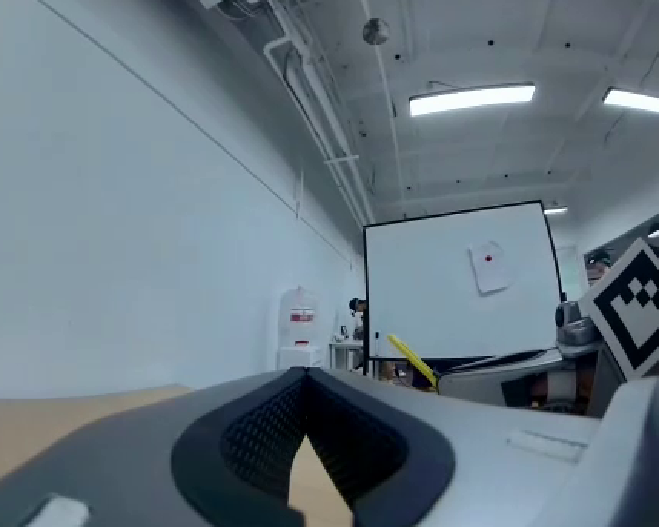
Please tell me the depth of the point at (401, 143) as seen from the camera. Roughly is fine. Approximately 3.10 m.
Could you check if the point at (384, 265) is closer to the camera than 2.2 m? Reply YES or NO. YES
